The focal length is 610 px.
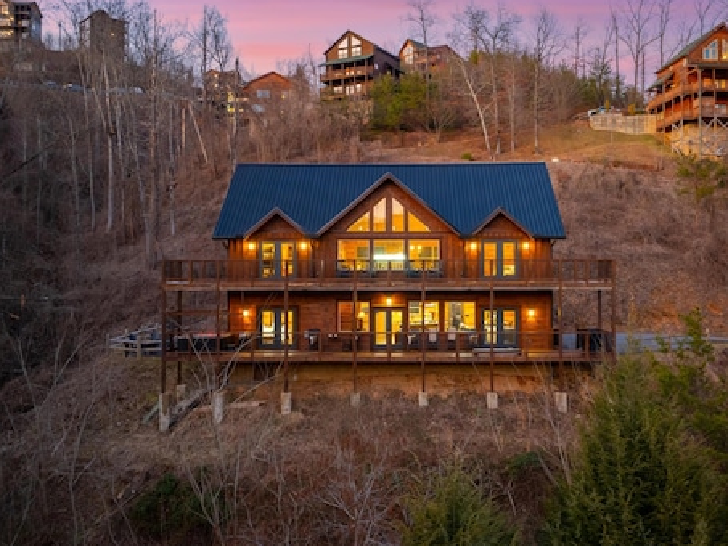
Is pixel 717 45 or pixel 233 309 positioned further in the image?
pixel 717 45

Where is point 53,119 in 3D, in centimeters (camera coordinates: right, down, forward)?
(-2152, -1069, 4346)

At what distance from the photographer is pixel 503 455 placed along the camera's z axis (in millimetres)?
18036

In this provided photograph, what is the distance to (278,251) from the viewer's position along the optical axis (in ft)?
76.0

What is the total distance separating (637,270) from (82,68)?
37675 mm

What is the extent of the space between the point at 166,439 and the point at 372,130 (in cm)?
3592

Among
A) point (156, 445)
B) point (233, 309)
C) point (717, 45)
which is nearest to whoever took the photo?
point (156, 445)

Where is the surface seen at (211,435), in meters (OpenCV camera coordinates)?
(-4.88, 5.23, 19.86)

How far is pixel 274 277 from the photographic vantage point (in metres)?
22.8

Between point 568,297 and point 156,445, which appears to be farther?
point 568,297

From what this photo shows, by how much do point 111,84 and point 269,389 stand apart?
28.0m

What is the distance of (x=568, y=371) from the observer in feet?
73.1

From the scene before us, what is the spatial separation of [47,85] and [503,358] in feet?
132

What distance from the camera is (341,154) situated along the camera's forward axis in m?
44.4

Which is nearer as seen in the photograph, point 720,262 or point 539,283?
point 539,283

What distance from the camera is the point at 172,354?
21.6 m

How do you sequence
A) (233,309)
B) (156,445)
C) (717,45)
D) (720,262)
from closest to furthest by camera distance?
1. (156,445)
2. (233,309)
3. (720,262)
4. (717,45)

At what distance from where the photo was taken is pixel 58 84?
4820cm

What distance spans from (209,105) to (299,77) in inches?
359

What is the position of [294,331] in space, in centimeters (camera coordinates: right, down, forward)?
(-256, 219, 2287)

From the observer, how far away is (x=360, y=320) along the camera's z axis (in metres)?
23.0

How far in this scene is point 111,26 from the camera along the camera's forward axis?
37.8 m

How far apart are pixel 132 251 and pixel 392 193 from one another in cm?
2105
